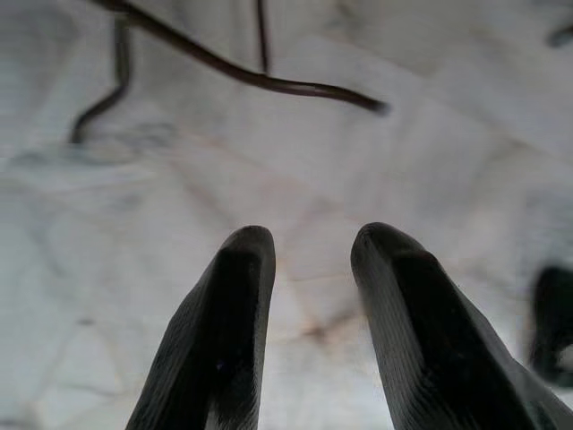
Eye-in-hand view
**Question:** How far back from the lens is the point at (461, 85)? No need to be exact.
**Answer:** 766 millimeters.

**Question:** So how far away from us is the point at (363, 103) in this picture? No need to be exact.
**Answer:** 693 millimeters.

**Question:** Check whether the distance from the camera to the floor at pixel (295, 171) exceeds 330 millimeters.
**Answer:** Yes.

**Question:** Of the two, the point at (182, 141) and the point at (353, 311), which one is farther back?
**Answer:** The point at (182, 141).

**Question:** How far does the point at (353, 311) sit from the floor at pixel (295, 171)? No need to be exact.
**Answer:** 289 millimeters.

